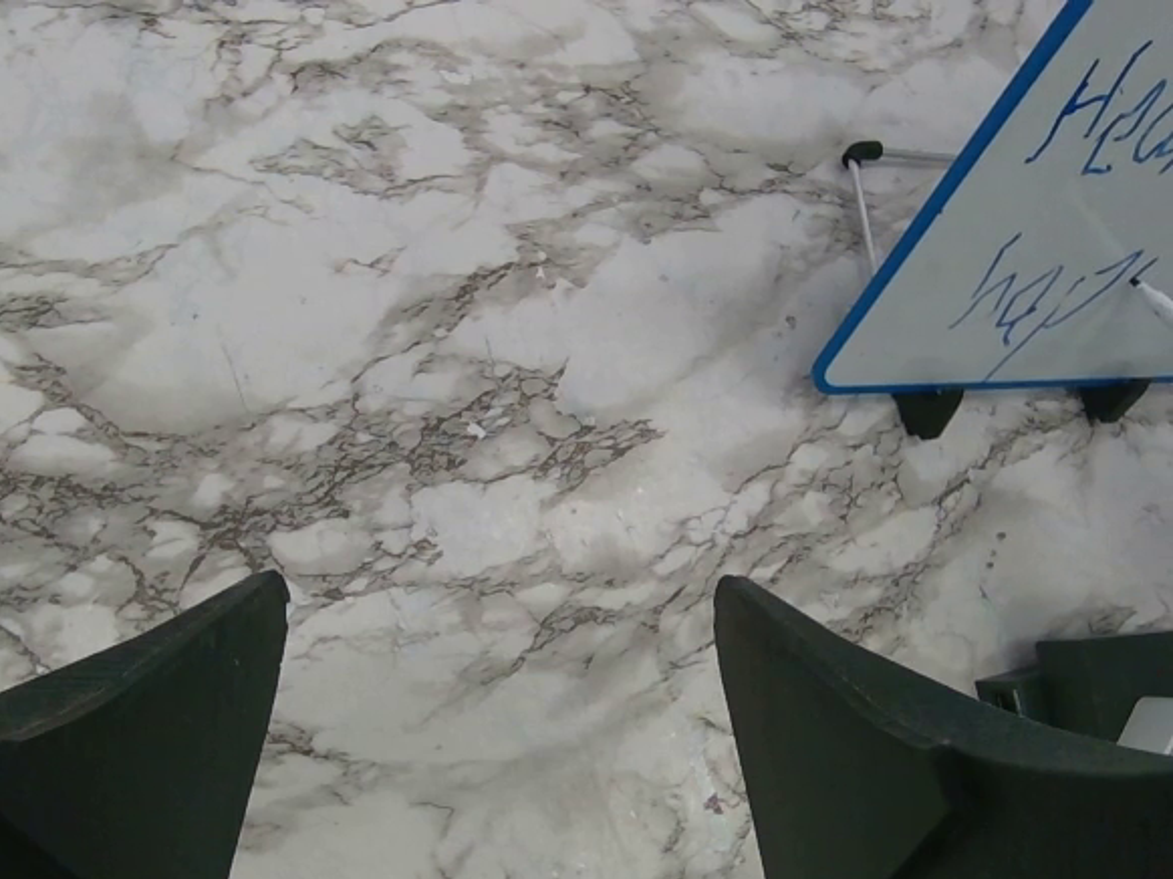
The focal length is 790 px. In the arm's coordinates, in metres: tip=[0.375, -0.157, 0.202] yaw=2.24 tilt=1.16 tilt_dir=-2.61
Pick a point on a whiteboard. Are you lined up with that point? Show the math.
Whiteboard: pixel (1004, 291)
Going straight down, the gripper lands at: (380, 655)
Offset right in the picture ≈ 0.261 m
Offset up in the picture ≈ 0.162 m
Picture right, in the arm's axes = (cos(yaw), sin(yaw)) = (cos(2.24), sin(2.24)) = (-0.620, 0.784)
Picture up, in the arm's axes = (-sin(yaw), cos(yaw)) = (-0.784, -0.620)
Move = offset right · picture right + offset up · picture up = 0.261 · (-0.620, 0.784) + 0.162 · (-0.784, -0.620) = (-0.289, 0.104) m
New position = tip + move = (0.375, -0.157) + (-0.289, 0.104) = (0.086, -0.053) m
Distance to move = √((-0.289)² + 0.104²) = 0.307 m
Lined up (within 0.02 m)? 0.307 ≥ 0.02, so no
